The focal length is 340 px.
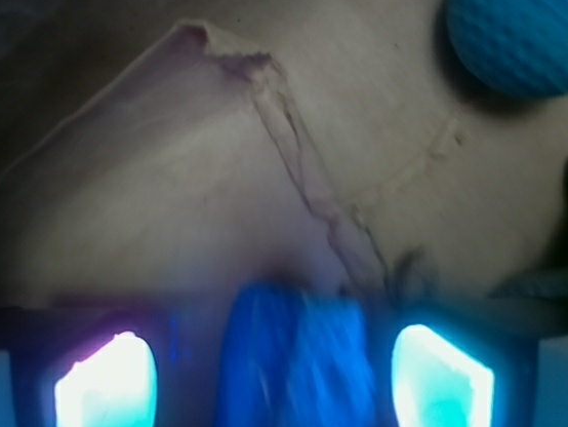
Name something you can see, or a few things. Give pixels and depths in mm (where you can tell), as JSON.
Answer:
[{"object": "round blue ball", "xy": [531, 23], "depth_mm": 68}, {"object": "blue sponge", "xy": [293, 373]}]

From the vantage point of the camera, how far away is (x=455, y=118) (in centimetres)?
9.3

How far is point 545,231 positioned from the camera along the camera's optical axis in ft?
0.32

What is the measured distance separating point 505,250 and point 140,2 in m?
0.12

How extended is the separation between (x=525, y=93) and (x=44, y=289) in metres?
0.12

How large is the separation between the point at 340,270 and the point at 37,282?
0.07 meters

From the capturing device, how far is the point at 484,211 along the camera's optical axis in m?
0.09

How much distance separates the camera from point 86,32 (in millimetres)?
76

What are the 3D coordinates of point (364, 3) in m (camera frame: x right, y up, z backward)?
(0.022, 0.056, -0.089)

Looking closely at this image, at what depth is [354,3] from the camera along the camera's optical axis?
0.09 m

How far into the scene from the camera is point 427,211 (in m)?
0.09

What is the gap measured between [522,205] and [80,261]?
118mm

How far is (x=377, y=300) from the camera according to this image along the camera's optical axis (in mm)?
88

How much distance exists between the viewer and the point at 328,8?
0.288ft

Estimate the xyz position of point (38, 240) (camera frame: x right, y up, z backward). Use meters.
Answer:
(-0.059, -0.007, -0.076)
